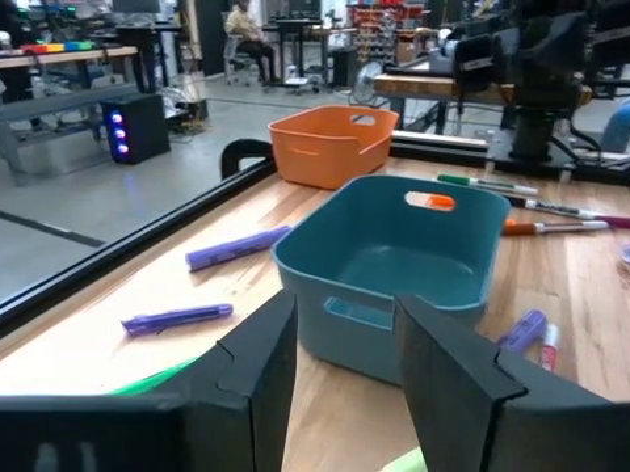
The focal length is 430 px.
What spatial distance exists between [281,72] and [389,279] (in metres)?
5.417

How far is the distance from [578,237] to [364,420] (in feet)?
1.182

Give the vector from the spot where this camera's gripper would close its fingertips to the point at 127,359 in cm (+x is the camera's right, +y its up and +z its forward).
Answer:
(-14.9, -7.2, 20.3)

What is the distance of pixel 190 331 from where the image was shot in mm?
342

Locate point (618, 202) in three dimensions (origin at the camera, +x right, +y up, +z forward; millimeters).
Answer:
(417, 46, 579)

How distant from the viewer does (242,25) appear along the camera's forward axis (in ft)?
16.928

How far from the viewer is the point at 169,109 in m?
4.554

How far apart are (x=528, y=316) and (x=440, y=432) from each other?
11.50 inches

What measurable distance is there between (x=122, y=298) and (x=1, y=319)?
0.297ft

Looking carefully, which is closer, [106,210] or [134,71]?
[106,210]

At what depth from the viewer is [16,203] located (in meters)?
2.859

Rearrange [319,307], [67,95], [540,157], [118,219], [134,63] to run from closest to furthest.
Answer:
[319,307] → [540,157] → [118,219] → [67,95] → [134,63]

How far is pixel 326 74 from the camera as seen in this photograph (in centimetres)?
506.3

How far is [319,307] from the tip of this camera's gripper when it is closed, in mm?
167

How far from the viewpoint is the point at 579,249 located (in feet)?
1.485

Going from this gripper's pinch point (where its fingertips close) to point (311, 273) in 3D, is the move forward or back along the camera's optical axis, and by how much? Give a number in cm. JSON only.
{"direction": "forward", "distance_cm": 24.1}

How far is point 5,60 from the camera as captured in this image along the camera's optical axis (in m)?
2.782

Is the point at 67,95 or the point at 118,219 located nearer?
the point at 118,219

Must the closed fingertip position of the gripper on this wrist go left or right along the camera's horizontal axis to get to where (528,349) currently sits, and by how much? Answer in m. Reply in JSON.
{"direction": "right", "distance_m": 0.149}

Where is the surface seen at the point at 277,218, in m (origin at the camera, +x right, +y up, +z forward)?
(-0.046, 0.022, 0.529)

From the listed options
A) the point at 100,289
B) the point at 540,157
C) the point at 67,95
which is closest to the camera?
the point at 100,289

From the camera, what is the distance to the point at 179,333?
13.36 inches

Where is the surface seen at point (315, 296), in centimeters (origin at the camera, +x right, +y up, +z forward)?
(0.0, -3.9, 27.0)

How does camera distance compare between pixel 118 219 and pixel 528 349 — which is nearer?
pixel 528 349

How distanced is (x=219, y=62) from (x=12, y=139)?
2954mm

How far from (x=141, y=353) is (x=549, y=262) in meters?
0.389

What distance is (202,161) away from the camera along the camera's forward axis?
143.33 inches
